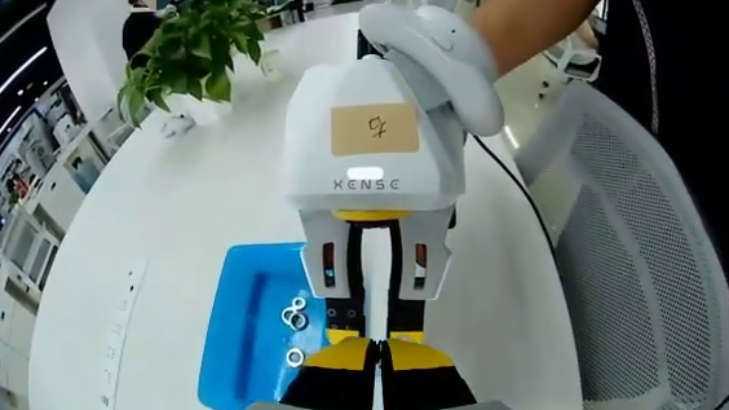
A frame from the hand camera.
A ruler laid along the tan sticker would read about 1.0 inches.
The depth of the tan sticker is 3.0 inches.
